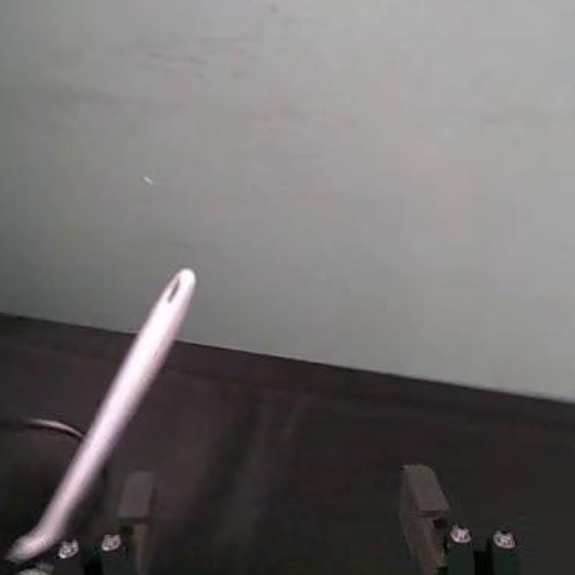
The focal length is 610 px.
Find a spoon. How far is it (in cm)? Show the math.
Location: (131, 386)
Endpoints: (26, 560), (195, 275)
Size in the image = sqrt((195 - 26)^2 + (560 - 275)^2) = 331 px
Actual size ≈ 12.7 cm
Distance from the camera = focal length * actual size / size in the image = 610 * 12.7 / 331 = 23.4 cm
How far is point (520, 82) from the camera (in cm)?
62.9
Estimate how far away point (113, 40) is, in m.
0.746
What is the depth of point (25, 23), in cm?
77.2
